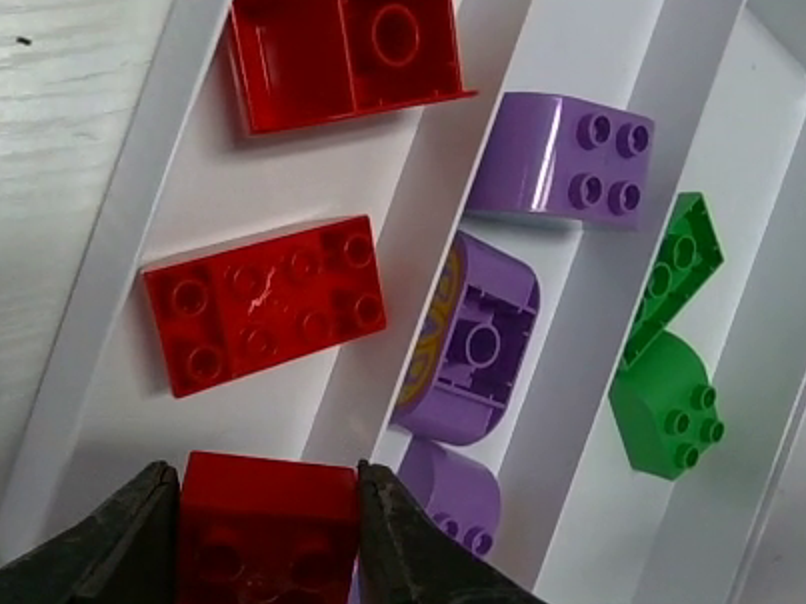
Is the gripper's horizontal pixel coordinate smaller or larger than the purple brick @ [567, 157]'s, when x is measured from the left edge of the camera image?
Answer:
Smaller
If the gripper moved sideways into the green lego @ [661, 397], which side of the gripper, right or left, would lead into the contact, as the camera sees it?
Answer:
Right
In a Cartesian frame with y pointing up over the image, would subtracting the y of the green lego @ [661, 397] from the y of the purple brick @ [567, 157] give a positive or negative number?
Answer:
Positive
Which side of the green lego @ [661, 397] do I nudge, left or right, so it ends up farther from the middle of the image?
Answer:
Left
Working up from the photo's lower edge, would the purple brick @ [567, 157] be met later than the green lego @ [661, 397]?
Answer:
Yes
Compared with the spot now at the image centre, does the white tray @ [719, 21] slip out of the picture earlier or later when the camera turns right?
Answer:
Later
